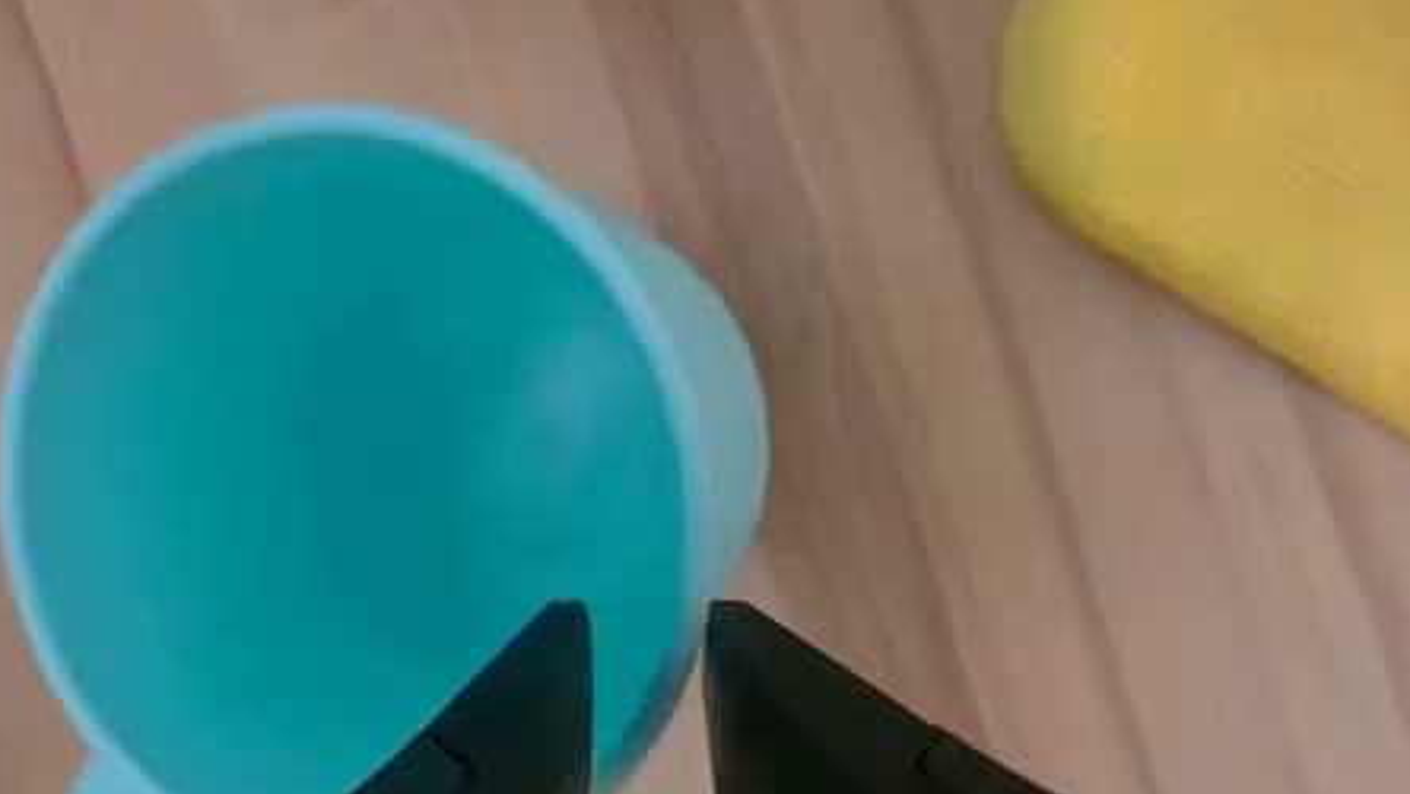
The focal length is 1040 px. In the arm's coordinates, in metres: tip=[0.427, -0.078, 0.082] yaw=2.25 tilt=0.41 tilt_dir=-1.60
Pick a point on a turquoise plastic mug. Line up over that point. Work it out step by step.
Turquoise plastic mug: at (242, 474)
Where the gripper would land: (770, 519)
Gap right in the image ≈ -0.067 m
Gap up in the image ≈ 0.013 m
Image right, in the arm's axes = (cos(yaw), sin(yaw)) = (cos(2.25), sin(2.25)) = (-0.628, 0.778)
Image up, in the arm's axes = (-sin(yaw), cos(yaw)) = (-0.778, -0.628)
Move = gap right × image right + gap up × image up = -0.067 × (-0.628, 0.778) + 0.013 × (-0.778, -0.628) = (0.032, -0.060) m
Target = tip + move = (0.427, -0.078) + (0.032, -0.060) = (0.459, -0.138) m
Length of the move = √(0.032² + (-0.060)²) = 0.068 m
Lined up already (within 0.02 m)? 0.068 ≥ 0.02, so no
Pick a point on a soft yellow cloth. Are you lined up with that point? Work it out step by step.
Soft yellow cloth: at (1294, 96)
Where the gripper would land: (770, 519)
Gap right in the image ≈ 0.077 m
Gap up in the image ≈ 0.068 m
Image right, in the arm's axes = (cos(yaw), sin(yaw)) = (cos(2.25), sin(2.25)) = (-0.628, 0.778)
Image up, in the arm's axes = (-sin(yaw), cos(yaw)) = (-0.778, -0.628)
Move = gap right × image right + gap up × image up = 0.077 × (-0.628, 0.778) + 0.068 × (-0.778, -0.628) = (-0.101, 0.017) m
Target = tip + move = (0.427, -0.078) + (-0.101, 0.017) = (0.326, -0.061) m
Length of the move = √((-0.101)² + 0.017²) = 0.102 m
Lined up (within 0.02 m)? 0.102 ≥ 0.02, so no
